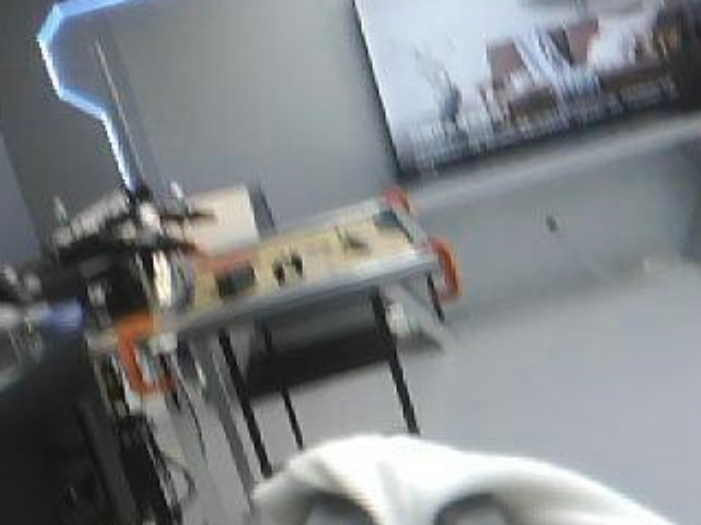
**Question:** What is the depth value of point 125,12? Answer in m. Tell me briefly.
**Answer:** Close to 5.77 m.

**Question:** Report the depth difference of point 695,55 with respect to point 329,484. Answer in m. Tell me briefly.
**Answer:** Around 5.54 m deeper.

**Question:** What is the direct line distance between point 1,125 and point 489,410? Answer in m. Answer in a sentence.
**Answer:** That's roughly 3.20 m.

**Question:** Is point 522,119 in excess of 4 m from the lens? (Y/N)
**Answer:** Y

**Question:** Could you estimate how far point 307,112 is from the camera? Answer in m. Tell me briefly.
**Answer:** 5.83 m, roughly.

